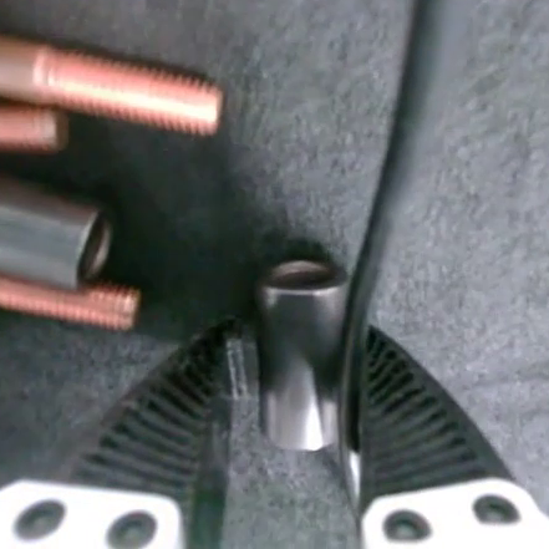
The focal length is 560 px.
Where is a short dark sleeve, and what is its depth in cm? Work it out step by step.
Pixel: (301, 362)
Opposite edges: (291, 448), (304, 260)
Apparent size = sqrt((304 - 291)^2 + (448 - 260)^2) = 188 px
True size ≈ 3.8 cm
Depth = focal length * true size / apparent size = 560 * 3.8 / 188 = 11.3 cm
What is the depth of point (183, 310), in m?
0.118
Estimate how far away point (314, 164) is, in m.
0.106
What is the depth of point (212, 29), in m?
0.097
